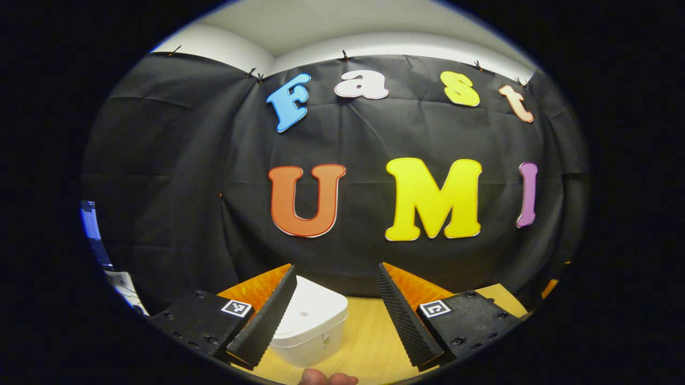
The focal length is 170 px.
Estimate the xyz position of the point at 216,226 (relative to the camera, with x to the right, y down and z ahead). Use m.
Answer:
(-0.581, 0.158, 0.626)

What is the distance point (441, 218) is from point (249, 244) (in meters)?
0.715

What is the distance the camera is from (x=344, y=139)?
0.550 meters

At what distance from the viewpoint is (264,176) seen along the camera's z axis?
0.608 meters

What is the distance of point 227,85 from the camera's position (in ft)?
1.947

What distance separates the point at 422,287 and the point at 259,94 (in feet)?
3.294

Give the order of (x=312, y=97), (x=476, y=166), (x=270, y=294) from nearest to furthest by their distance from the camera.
1. (x=270, y=294)
2. (x=476, y=166)
3. (x=312, y=97)

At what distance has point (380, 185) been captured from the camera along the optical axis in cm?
49.6

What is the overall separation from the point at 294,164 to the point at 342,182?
7.72 inches

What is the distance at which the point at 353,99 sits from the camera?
53.5 cm

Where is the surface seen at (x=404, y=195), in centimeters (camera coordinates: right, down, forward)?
(18.1, -0.3, 47.3)

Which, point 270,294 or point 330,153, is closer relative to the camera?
point 270,294

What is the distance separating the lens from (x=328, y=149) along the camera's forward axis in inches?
21.92

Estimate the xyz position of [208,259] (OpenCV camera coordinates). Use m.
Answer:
(-0.612, 0.326, 0.555)

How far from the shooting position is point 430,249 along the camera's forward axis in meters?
0.449

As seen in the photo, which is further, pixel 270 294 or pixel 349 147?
pixel 349 147

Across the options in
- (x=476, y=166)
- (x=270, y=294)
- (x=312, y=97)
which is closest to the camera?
(x=270, y=294)

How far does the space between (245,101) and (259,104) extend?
0.126 meters

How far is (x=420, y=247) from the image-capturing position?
17.95 inches

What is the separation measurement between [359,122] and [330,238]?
0.453m

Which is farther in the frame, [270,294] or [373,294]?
[373,294]

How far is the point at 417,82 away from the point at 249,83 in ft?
3.017

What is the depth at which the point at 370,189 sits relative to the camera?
1.652 ft
